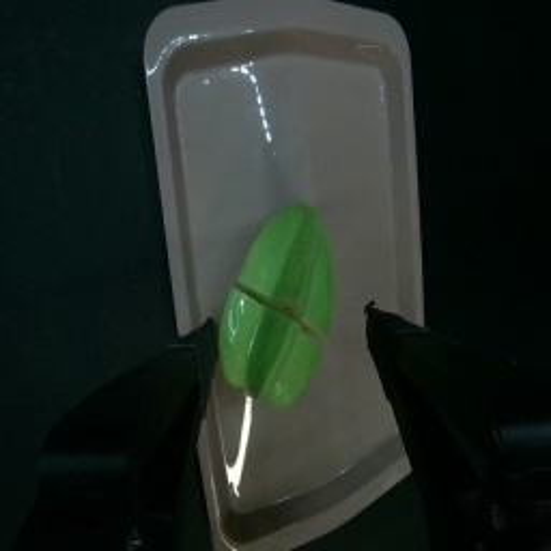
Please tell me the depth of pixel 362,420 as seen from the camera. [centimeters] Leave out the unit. 20.4
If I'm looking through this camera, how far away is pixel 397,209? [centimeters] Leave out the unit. 19.7
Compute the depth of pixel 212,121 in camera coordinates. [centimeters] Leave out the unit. 15.8
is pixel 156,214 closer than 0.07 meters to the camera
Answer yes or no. no
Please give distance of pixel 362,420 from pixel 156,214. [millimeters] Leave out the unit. 147
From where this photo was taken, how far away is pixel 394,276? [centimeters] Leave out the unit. 20.2
